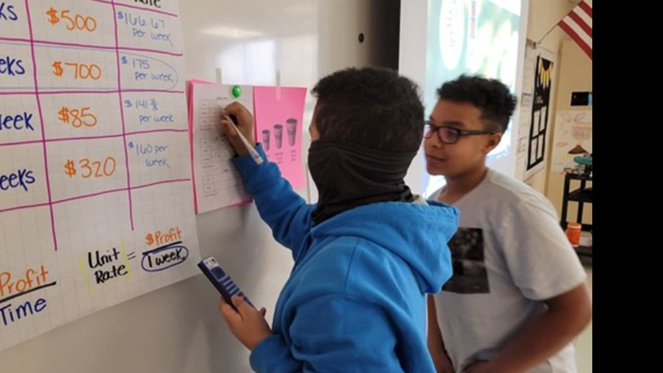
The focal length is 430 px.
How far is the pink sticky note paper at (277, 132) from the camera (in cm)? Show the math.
Endpoints: (298, 87), (300, 193)
Physical span ≈ 23.9 cm
Span in the image = sqrt((300 - 298)^2 + (193 - 87)^2) = 106 px
Depth = focal length * physical span / span in the image = 430 * 23.9 / 106 = 97.0 cm
